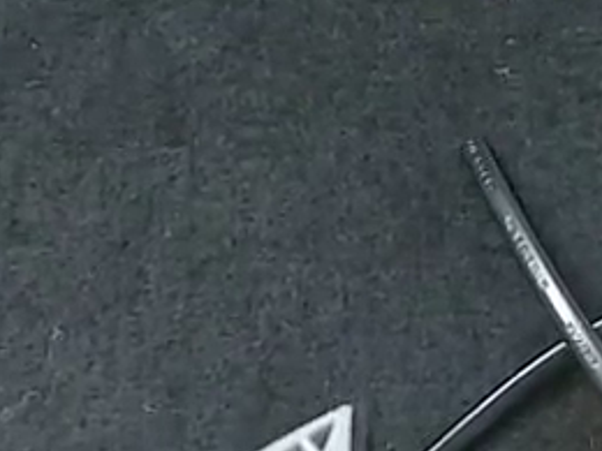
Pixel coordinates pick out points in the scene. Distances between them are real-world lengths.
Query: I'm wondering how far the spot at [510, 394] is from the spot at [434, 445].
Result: 1.5 cm
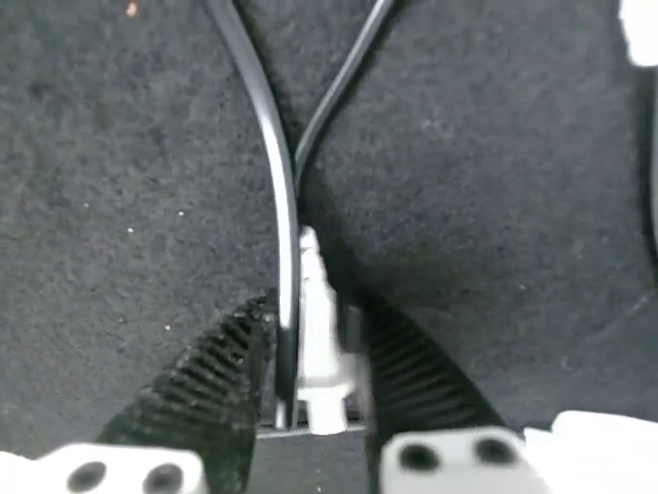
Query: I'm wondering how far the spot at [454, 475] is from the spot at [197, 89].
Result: 8.5 cm
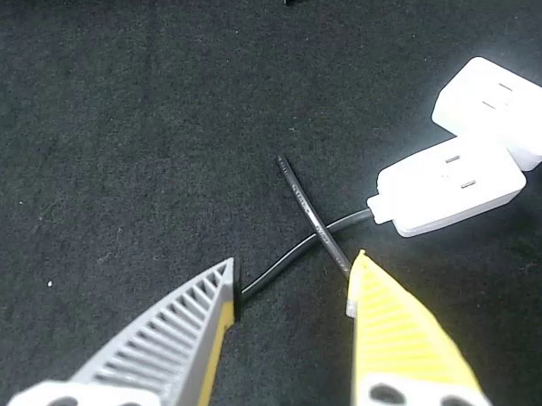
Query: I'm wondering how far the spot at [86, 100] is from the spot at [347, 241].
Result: 16.4 cm
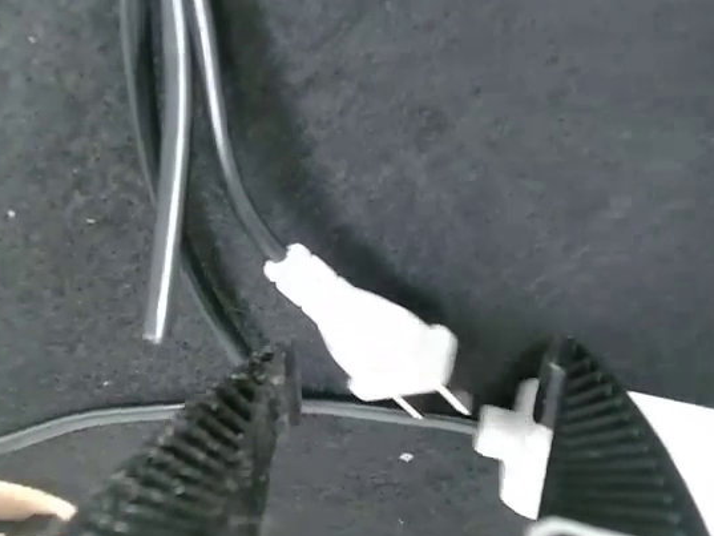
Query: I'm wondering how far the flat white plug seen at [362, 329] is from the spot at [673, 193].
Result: 6.4 cm
